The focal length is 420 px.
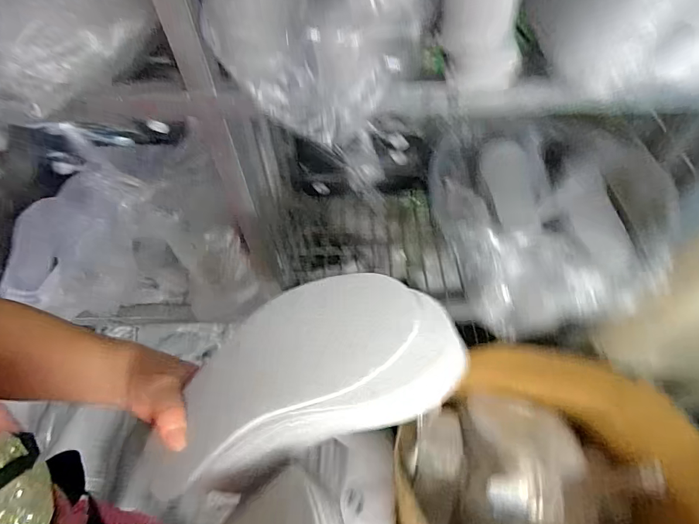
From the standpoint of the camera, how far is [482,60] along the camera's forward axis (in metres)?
0.321

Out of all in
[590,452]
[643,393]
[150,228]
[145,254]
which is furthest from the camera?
[590,452]

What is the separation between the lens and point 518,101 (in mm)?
359

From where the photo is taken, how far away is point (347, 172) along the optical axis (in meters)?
0.793

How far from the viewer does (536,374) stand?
858mm

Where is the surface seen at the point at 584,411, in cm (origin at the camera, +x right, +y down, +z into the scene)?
(47.7, 30.3, 84.5)

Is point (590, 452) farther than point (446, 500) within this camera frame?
Yes

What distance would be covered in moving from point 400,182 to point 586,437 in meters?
0.657

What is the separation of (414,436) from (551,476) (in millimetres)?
275

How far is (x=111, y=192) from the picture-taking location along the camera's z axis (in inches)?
20.04

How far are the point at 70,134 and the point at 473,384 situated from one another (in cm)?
94.5

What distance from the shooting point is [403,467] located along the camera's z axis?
2.691ft

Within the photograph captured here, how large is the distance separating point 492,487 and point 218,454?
617 mm

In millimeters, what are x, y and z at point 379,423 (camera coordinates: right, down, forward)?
(22, 121, 313)

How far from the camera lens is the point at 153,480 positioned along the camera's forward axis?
0.772m

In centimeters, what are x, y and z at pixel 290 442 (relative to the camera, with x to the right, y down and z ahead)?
(-4.2, 12.7, 29.5)

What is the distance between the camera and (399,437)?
85.4 cm

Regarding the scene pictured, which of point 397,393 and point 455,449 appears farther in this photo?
point 455,449

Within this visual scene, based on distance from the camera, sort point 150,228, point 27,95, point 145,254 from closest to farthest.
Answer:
point 27,95 < point 150,228 < point 145,254

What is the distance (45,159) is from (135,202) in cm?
41.5

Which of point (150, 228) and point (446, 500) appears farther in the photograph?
point (446, 500)

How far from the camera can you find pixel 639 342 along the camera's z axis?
77.0 centimetres

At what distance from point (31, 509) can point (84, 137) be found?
0.705m
